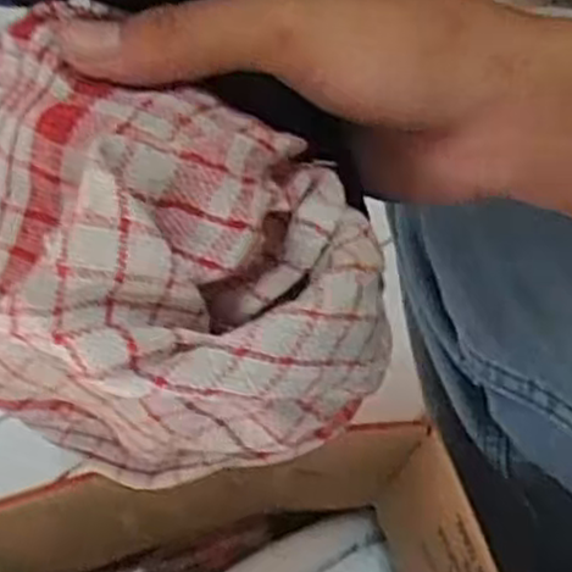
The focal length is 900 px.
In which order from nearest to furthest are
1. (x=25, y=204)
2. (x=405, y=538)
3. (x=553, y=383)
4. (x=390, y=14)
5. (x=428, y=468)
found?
(x=390, y=14) < (x=25, y=204) < (x=553, y=383) < (x=428, y=468) < (x=405, y=538)

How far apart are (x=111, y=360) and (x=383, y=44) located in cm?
10.4

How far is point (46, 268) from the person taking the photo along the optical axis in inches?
7.43

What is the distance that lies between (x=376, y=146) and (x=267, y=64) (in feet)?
0.151

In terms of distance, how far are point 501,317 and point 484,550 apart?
118 mm

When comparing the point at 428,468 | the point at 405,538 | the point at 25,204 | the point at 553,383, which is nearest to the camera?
the point at 25,204

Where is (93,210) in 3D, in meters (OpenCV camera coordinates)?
(-0.039, -0.015, 0.184)

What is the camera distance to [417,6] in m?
0.230

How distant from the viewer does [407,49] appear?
22.6 cm

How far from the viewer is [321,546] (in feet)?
1.775

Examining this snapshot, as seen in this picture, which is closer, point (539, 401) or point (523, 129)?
point (523, 129)

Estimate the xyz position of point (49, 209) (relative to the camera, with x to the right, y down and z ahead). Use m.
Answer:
(-0.065, -0.021, 0.249)

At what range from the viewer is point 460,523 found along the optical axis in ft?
1.335

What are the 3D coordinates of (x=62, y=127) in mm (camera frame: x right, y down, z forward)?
(-58, -41, 233)

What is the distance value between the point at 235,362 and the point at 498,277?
0.519 ft

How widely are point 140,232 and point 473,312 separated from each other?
190 mm

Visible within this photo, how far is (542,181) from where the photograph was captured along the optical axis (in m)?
0.253

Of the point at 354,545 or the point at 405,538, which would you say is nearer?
the point at 405,538

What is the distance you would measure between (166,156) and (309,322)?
0.049 metres

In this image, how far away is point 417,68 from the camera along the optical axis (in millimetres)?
229

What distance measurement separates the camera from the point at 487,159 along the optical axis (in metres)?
0.250

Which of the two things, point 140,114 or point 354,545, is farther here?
point 354,545

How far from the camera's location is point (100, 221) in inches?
7.32
